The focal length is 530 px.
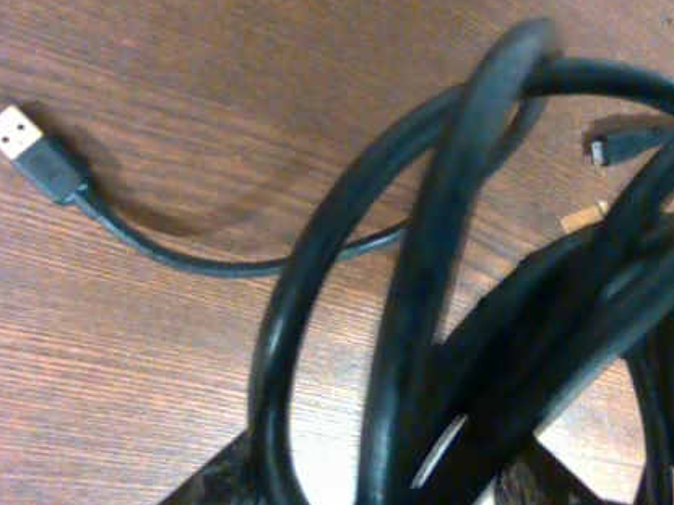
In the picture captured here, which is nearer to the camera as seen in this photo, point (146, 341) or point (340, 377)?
point (146, 341)

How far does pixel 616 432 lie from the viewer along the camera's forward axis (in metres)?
0.290

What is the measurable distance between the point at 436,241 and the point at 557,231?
197 mm

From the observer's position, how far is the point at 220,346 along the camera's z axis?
0.214m

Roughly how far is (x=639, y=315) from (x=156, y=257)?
0.165m

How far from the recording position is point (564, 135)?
0.241m

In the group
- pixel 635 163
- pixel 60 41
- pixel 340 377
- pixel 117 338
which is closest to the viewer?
pixel 60 41

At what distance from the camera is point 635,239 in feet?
0.284

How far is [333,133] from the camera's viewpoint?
211 millimetres

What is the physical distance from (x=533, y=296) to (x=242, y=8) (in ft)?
0.507

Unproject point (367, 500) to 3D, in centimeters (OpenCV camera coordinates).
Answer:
(0.5, 3.9, 8.3)

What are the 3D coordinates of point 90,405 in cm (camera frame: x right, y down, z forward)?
(-9.0, 5.6, 20.5)

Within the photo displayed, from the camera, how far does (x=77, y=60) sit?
0.183m

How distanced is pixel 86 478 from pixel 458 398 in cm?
17.8

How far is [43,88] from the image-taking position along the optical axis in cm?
18.2

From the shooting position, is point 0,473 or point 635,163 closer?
point 0,473

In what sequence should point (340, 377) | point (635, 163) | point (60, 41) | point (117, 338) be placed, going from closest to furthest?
1. point (60, 41)
2. point (117, 338)
3. point (340, 377)
4. point (635, 163)

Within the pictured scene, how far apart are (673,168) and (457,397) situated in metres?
0.056

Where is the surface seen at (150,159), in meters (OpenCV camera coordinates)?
(-0.065, -0.032, 0.195)

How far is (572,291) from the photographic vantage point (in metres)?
0.087

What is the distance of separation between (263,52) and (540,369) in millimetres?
158

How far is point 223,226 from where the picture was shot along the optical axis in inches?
8.10

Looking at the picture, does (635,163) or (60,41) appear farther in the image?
(635,163)
